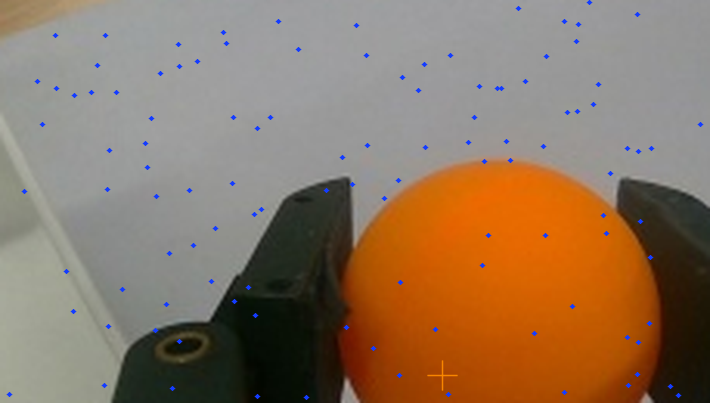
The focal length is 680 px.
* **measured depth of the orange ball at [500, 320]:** 8 cm
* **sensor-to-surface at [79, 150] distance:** 29 cm
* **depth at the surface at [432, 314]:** 8 cm
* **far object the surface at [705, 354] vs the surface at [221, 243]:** The surface at [221, 243]
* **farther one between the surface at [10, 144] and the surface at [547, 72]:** The surface at [547, 72]
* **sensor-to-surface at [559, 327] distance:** 8 cm
